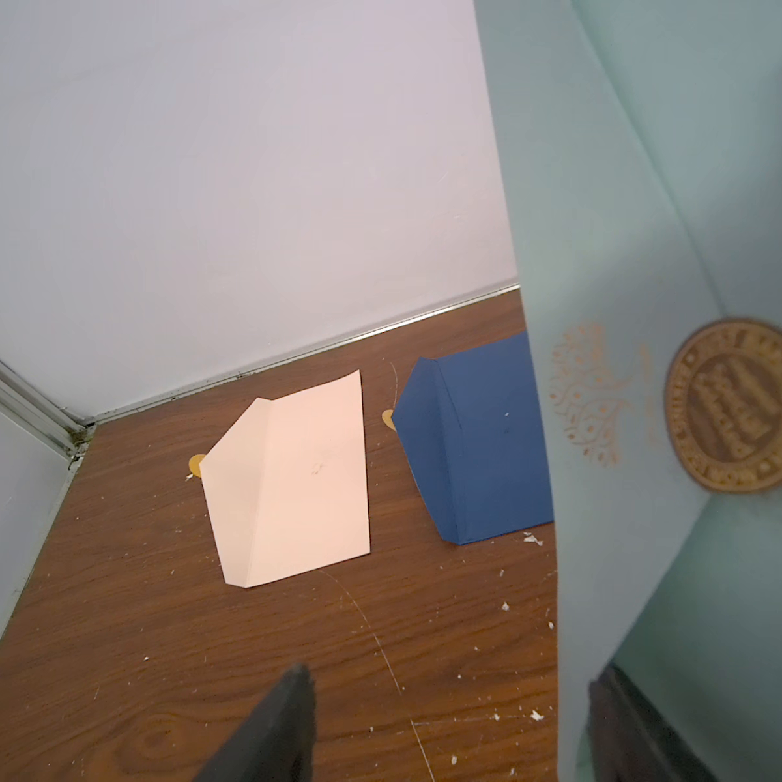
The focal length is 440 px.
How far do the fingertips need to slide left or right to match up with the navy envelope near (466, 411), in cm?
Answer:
My estimate is 2 centimetres right.
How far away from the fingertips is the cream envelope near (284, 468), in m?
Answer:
About 0.38 metres straight-line.
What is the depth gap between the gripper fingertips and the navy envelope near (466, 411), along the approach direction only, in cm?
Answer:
Around 33 centimetres to go.
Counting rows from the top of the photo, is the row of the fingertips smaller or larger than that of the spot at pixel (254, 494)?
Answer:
The row number is larger for the fingertips.
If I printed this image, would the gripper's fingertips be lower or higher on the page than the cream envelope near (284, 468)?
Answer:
The gripper's fingertips are lower in the image.
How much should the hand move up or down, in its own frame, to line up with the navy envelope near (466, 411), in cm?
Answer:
The gripper should go 9 centimetres down.
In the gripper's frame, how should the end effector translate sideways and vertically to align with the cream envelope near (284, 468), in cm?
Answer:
Shift 16 centimetres left and 15 centimetres down.
